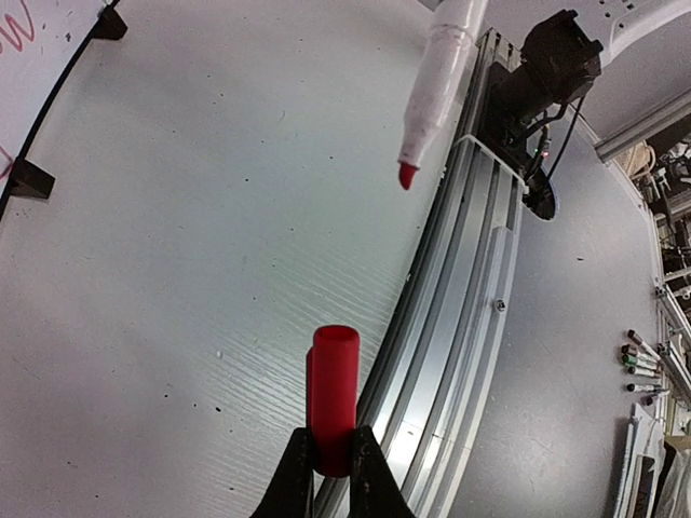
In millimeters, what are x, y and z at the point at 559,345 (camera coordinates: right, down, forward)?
(230, 96, 322)

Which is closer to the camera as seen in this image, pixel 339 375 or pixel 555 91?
pixel 339 375

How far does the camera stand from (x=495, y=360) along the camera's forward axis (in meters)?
0.274

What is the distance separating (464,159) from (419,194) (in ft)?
0.257

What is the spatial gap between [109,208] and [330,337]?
192 mm

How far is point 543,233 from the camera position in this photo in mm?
370

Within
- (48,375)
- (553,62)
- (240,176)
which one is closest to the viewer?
(48,375)

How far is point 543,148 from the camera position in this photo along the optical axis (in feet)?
1.341

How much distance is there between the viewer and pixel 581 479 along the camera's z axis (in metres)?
0.283

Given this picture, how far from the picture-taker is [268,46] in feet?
0.997

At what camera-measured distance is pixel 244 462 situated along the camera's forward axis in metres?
0.187

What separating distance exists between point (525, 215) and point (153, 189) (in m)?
0.357

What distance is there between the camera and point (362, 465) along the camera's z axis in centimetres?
7.3

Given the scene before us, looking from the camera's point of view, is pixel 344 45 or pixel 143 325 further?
pixel 344 45

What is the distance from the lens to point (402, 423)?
226 millimetres

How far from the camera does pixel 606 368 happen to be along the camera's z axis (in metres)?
0.356

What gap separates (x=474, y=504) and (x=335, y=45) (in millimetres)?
442

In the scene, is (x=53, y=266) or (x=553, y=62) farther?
(x=553, y=62)

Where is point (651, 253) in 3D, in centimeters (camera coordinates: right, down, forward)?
(65.7, 0.1, 57.0)

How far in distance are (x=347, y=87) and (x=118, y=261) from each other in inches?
9.95

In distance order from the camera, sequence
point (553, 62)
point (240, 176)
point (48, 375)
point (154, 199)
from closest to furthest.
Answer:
point (48, 375)
point (154, 199)
point (240, 176)
point (553, 62)

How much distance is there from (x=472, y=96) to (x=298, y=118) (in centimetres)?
25.9

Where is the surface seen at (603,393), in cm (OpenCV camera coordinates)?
(32.1, 17.0, 34.0)
